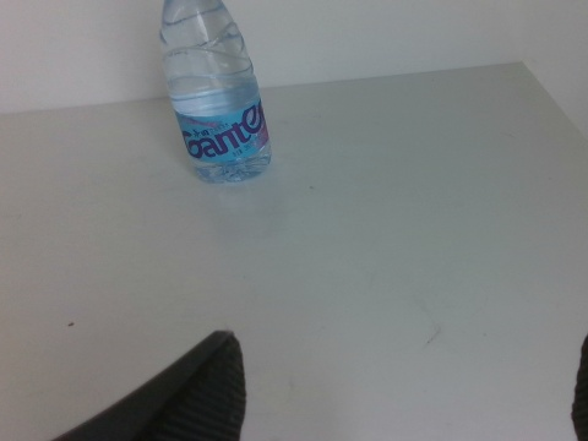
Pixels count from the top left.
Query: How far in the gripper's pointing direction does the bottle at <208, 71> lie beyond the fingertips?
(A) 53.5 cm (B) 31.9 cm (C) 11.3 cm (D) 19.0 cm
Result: B
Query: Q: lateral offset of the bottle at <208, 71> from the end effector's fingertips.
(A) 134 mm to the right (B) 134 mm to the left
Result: B
